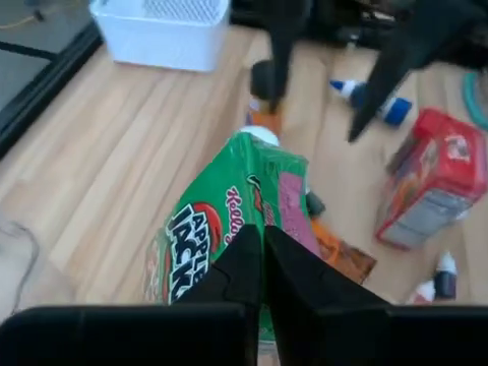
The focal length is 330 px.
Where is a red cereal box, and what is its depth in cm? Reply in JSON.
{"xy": [437, 169], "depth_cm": 27.8}
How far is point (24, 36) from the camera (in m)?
1.997
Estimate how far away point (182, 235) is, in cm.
12.9
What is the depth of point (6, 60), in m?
1.860
